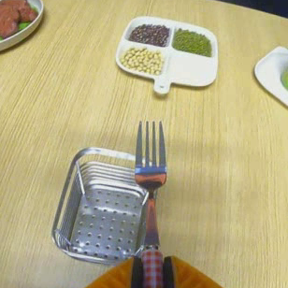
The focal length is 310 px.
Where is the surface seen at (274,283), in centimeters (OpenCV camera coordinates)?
(14.1, 17.7, 28.1)

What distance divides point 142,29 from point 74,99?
0.627ft

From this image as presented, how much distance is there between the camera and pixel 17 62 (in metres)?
0.429

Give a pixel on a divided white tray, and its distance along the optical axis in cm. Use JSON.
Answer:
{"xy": [168, 53], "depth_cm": 44.0}

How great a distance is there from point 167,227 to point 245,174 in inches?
4.75

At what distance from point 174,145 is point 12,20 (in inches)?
14.22

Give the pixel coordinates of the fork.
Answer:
(151, 180)

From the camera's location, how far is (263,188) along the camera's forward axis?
34.4cm

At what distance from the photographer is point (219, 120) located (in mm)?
396

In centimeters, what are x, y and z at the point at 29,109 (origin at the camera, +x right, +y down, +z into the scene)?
(-15.1, -5.2, 38.3)

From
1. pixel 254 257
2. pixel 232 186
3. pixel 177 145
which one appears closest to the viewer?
pixel 254 257

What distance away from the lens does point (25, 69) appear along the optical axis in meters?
0.421

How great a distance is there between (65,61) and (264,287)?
436 millimetres

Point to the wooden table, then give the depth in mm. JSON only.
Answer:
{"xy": [277, 200], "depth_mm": 336}

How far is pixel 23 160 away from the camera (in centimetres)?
34.1

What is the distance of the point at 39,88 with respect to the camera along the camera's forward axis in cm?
40.3

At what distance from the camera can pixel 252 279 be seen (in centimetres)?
28.3

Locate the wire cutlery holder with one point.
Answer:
(100,217)

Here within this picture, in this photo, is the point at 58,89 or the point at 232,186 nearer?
the point at 232,186

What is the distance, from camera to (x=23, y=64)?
0.428 meters

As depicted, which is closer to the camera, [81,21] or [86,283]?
[86,283]
